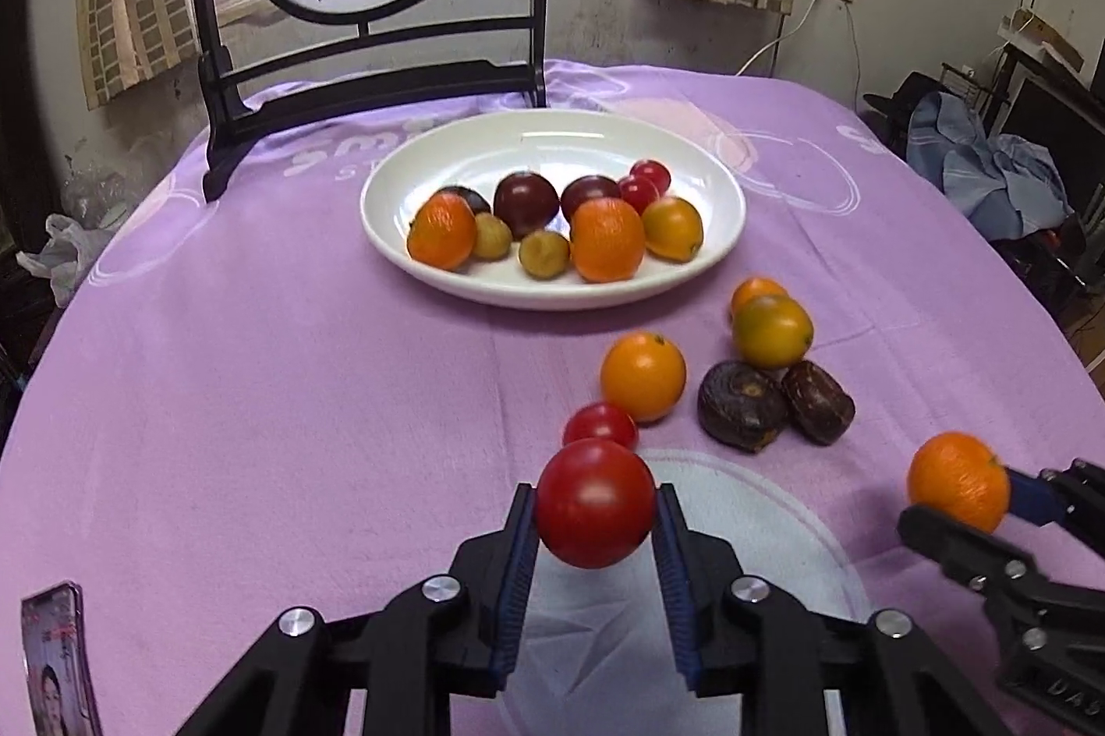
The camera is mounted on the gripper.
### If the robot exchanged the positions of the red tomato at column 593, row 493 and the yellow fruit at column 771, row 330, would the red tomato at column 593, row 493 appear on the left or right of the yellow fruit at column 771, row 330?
right

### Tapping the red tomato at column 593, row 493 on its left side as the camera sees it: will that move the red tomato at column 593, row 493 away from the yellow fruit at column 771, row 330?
no

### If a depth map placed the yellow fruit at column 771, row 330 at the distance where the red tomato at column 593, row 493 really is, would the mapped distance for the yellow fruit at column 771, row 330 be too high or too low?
too low

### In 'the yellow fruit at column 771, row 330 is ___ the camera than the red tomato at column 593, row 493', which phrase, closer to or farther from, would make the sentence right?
farther from

